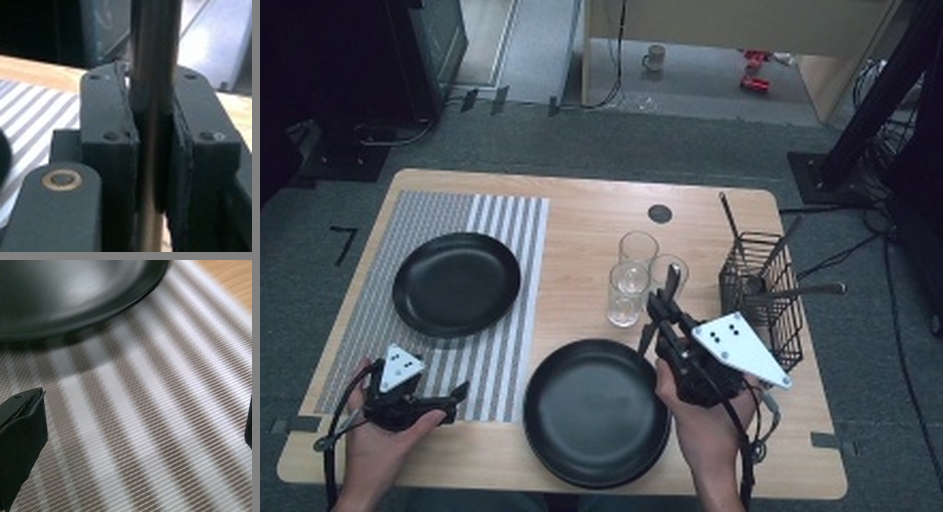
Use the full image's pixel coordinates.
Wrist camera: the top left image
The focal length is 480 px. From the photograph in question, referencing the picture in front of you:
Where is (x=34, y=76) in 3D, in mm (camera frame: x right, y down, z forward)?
(-124, -68, 642)

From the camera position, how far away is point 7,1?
1.584 m

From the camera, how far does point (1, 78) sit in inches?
25.10

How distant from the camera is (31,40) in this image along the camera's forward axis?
163.9 cm

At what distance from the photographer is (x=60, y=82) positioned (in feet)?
2.047

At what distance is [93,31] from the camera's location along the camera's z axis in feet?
5.793

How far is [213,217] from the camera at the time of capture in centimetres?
8.1

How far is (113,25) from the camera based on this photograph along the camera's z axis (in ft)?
6.577

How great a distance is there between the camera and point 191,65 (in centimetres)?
206.8

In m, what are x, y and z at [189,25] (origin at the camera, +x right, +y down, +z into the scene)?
(0.320, -0.515, 2.432)

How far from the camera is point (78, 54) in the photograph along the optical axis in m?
1.704
